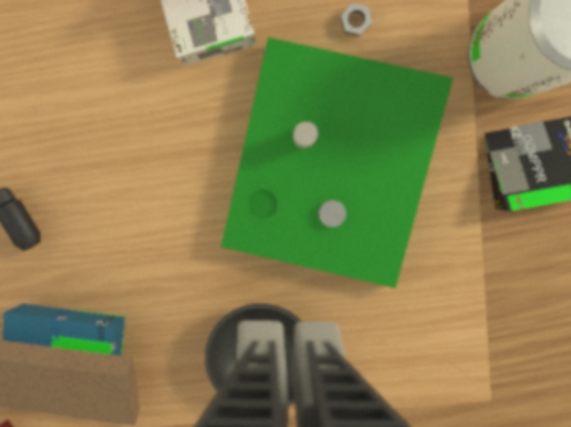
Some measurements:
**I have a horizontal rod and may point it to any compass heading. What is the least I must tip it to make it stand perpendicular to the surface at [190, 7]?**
90°.

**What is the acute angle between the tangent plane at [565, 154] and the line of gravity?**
64°.

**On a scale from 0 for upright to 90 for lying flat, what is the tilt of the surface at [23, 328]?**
90°.

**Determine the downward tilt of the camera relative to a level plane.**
87°.

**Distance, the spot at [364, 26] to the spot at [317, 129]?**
3 inches.

